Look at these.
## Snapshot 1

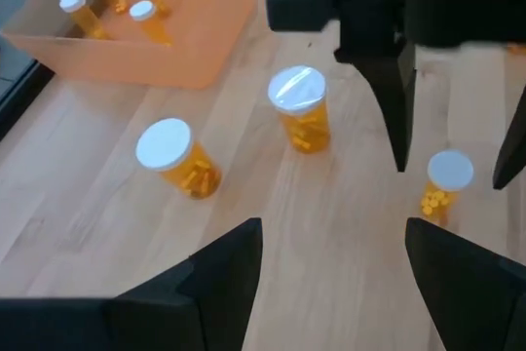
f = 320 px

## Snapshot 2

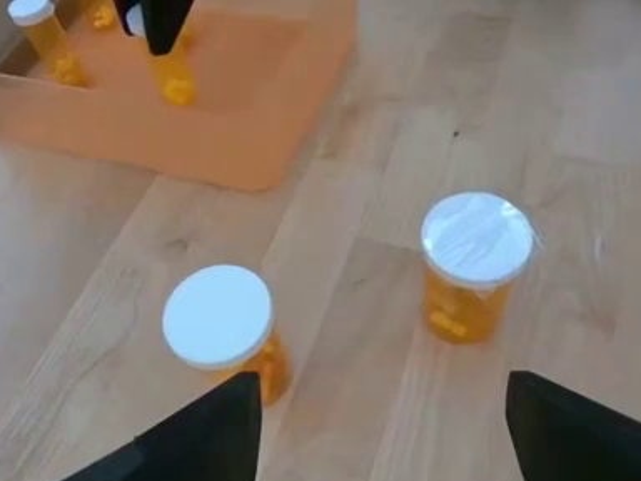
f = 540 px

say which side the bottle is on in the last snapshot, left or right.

right

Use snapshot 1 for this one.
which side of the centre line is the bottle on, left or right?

left

